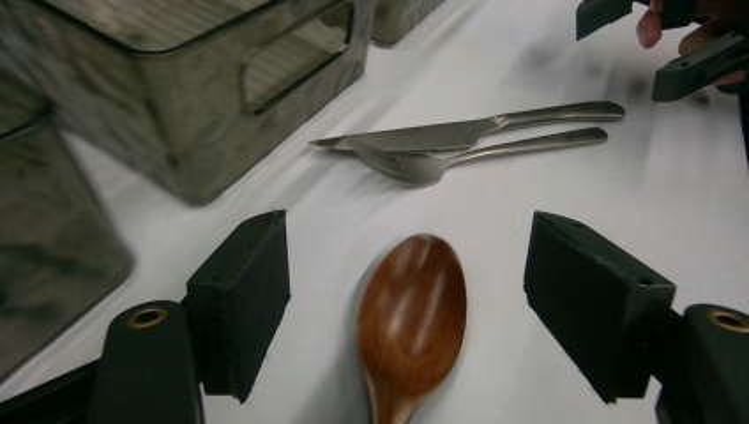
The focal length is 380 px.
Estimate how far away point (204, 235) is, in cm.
16.8
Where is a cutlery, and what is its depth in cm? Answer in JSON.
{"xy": [453, 136], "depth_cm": 22.6}
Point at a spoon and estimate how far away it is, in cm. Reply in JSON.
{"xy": [412, 308], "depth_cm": 14.7}
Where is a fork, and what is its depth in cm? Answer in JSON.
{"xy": [417, 170], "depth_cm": 20.6}
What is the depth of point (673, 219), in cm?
21.8
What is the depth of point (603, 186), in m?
0.226
